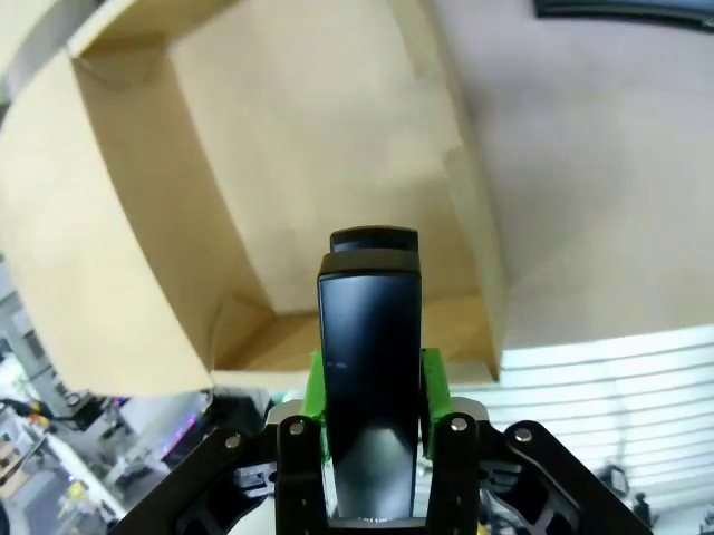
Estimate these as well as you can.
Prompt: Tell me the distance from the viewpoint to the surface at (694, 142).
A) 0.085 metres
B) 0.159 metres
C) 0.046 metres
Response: B

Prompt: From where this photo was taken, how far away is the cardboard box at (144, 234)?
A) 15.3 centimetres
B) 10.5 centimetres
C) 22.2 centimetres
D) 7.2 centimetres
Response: C

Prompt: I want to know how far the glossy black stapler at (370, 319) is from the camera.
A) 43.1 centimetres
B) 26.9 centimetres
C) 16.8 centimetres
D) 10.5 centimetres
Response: D

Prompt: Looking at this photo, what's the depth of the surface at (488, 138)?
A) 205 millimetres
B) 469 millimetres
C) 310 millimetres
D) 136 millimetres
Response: A

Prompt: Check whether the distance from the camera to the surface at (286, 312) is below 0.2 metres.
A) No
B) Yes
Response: A

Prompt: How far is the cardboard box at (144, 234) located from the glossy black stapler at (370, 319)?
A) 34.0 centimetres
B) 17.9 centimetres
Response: B

